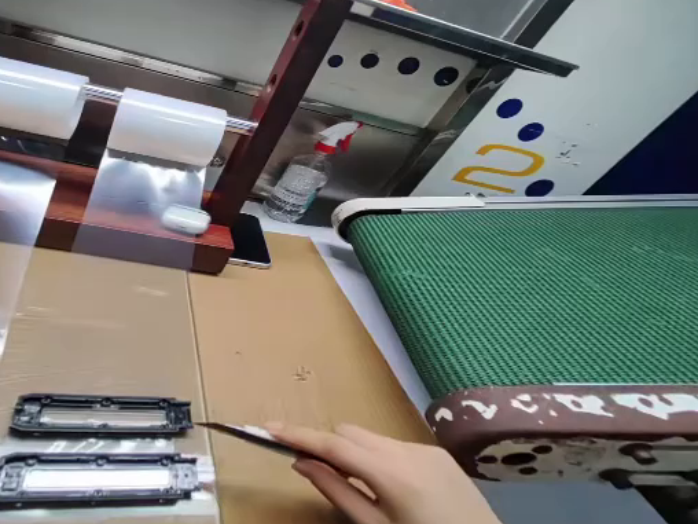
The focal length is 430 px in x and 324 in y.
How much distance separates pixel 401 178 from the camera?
0.796 m

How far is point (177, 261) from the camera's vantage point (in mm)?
432

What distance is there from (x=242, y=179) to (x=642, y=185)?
0.909m

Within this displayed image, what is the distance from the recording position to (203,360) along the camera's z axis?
40.3 cm

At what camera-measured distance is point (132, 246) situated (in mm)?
417

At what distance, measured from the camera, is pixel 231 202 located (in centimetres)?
47.8

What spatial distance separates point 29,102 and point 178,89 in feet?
1.255

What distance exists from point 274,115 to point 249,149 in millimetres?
55

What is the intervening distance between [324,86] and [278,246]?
337 mm

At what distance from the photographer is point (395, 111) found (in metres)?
0.706

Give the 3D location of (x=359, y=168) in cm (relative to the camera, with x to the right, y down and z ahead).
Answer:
(2.3, -21.5, 77.4)

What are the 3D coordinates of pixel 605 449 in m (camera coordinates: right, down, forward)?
(0.154, 0.152, 0.389)

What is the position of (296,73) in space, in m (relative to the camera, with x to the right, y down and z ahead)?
(-0.042, -0.237, 0.382)

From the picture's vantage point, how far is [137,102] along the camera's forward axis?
353mm

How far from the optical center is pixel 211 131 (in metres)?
0.396

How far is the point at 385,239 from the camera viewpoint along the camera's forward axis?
595 millimetres
